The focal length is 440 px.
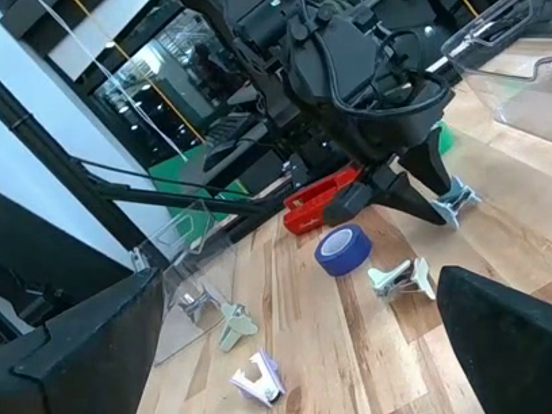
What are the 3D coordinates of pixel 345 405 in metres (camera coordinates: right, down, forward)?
(0.053, 0.153, 0.339)

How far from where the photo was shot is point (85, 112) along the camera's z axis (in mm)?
3462

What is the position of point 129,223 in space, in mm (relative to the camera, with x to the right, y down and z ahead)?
(-266, 31, 793)

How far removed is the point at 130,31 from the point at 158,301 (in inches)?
148.47

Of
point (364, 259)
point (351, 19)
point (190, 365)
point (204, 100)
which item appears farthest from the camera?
point (204, 100)

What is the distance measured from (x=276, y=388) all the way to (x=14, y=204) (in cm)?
331.5

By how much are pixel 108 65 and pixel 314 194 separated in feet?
10.955

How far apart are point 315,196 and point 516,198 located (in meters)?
0.294

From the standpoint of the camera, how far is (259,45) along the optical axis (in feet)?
1.321

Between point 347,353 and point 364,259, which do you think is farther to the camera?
point 364,259

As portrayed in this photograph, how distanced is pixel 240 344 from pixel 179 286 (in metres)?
0.307

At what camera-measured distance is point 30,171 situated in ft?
10.469

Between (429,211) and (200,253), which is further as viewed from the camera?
(200,253)

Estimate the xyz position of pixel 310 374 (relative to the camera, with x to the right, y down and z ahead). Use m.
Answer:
(0.031, 0.149, 0.392)

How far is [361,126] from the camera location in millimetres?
386

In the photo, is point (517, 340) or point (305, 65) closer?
point (517, 340)

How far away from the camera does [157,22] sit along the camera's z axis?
3429 mm

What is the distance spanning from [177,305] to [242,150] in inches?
22.18

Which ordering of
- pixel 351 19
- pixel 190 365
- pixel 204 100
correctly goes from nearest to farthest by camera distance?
pixel 351 19
pixel 190 365
pixel 204 100

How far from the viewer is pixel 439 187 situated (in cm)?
44.8

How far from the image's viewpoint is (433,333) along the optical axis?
1.106 feet

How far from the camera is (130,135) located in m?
3.589

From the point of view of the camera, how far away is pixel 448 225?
43.2 cm
